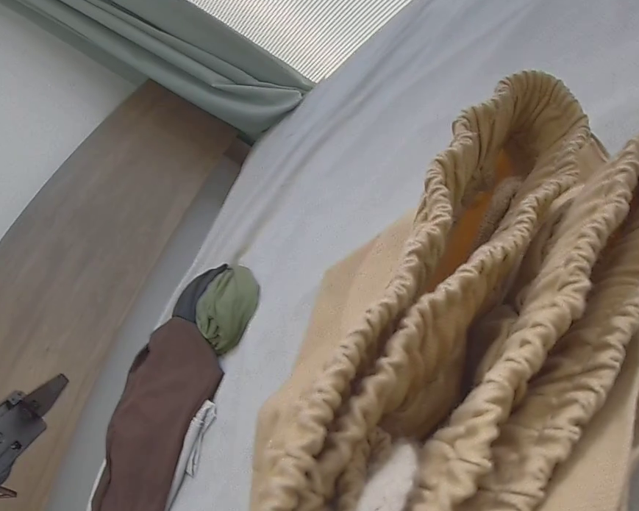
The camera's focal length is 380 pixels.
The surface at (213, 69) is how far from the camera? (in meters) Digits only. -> 1.21
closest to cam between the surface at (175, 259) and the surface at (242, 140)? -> surface at (175, 259)
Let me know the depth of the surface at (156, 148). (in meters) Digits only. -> 1.22
